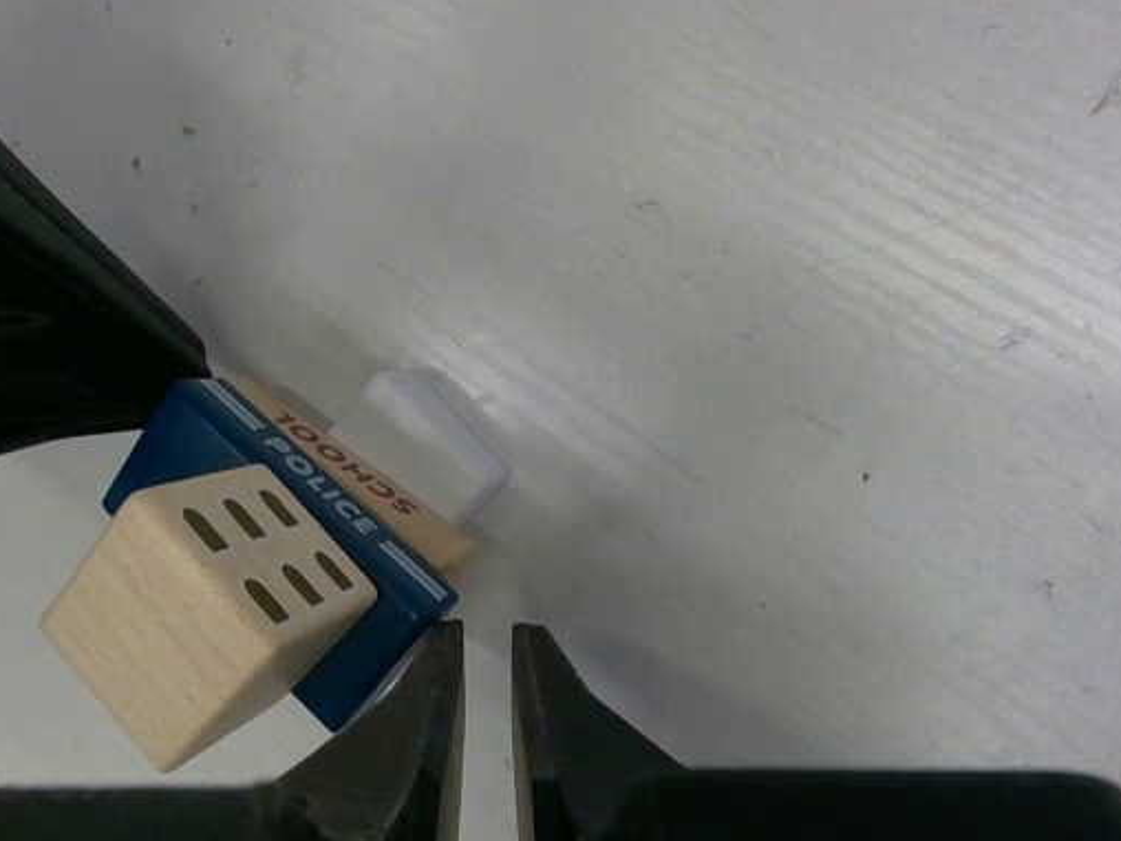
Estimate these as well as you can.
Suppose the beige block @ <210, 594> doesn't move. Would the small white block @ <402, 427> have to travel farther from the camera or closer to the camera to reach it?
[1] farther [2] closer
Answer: 2
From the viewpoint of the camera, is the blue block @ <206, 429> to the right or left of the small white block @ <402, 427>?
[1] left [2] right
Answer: 1
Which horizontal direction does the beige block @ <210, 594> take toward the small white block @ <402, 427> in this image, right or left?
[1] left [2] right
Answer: 2
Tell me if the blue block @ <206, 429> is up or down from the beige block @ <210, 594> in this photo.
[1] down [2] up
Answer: 2
